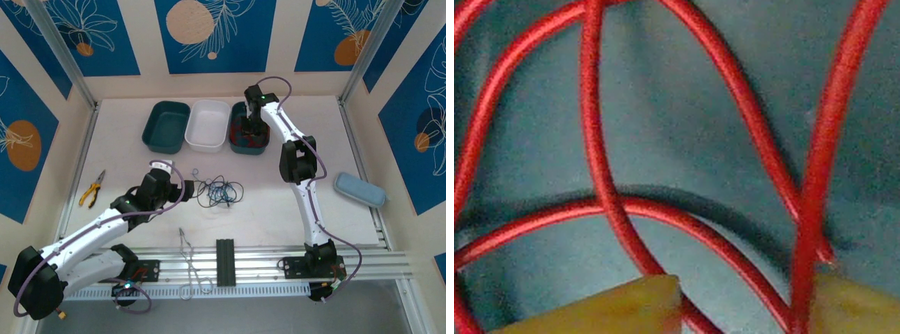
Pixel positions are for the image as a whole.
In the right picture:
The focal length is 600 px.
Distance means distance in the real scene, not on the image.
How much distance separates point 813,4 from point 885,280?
5.2 cm

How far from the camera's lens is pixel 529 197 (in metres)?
0.12

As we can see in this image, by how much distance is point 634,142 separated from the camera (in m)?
0.11

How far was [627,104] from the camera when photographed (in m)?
0.11

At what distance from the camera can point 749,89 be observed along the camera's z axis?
10.2 cm

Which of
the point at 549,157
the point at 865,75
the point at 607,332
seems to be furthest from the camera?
the point at 549,157

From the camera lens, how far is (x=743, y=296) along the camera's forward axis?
4.66 inches

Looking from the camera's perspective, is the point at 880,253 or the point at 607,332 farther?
the point at 880,253

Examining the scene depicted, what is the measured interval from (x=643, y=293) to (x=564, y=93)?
0.144 ft

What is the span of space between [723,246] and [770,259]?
0.034 ft

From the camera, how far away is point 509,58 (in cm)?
10.7

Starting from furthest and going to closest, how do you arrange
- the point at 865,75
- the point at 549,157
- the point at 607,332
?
the point at 549,157 > the point at 865,75 > the point at 607,332

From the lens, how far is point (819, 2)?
95 millimetres

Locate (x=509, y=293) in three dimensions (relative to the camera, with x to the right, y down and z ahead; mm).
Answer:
(-34, 26, 132)

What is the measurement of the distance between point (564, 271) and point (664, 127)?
38 millimetres

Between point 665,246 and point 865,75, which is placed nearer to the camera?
point 865,75

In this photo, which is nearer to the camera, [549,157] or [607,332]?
[607,332]

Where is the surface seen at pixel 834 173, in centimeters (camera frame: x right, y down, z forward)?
(2.8, 0.1, 10.4)

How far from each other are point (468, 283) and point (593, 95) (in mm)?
57

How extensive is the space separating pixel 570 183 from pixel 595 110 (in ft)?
0.07

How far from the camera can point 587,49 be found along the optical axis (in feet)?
0.33

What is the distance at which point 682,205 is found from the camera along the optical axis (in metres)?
0.12

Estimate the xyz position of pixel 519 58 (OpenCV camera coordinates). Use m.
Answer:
(-0.028, -0.019, 0.107)
